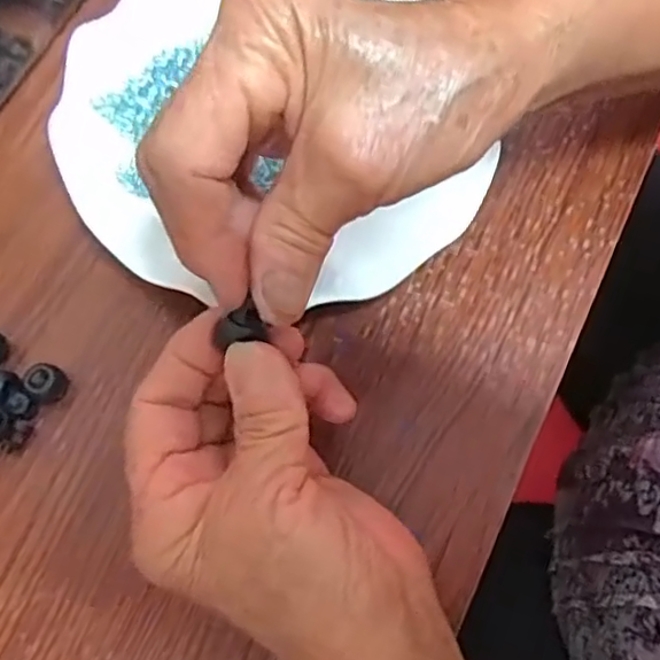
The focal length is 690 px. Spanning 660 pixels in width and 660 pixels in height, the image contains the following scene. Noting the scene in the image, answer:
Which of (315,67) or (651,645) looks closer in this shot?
(315,67)

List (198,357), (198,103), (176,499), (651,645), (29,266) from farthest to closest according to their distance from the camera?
(29,266), (651,645), (198,357), (176,499), (198,103)

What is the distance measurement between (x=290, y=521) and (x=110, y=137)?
0.20 metres

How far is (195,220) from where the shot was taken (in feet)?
0.60

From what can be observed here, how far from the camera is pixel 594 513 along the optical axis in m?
0.33

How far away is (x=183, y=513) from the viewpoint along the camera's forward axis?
198 mm

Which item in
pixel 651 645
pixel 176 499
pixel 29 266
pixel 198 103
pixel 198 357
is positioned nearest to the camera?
pixel 198 103

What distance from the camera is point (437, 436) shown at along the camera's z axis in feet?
0.90

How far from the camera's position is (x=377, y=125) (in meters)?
0.18

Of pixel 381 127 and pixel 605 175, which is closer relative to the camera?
pixel 381 127

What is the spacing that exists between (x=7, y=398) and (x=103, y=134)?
4.67 inches

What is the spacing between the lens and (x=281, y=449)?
201mm

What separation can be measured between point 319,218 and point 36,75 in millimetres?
217

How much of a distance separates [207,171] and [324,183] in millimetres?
31

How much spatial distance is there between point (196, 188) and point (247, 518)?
0.288 ft

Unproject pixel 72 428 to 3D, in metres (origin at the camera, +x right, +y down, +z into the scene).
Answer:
(-0.102, 0.040, 0.279)

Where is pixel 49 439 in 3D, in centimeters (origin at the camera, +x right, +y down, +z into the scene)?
(-11.0, 4.3, 27.8)

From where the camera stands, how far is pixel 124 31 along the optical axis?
32.3 cm

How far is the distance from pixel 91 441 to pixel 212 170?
0.475 ft

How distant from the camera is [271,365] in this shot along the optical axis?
0.691 ft

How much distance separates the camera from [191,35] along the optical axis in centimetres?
32.8

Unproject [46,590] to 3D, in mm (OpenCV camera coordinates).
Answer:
(-105, 96, 256)

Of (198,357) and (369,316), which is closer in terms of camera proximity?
(198,357)
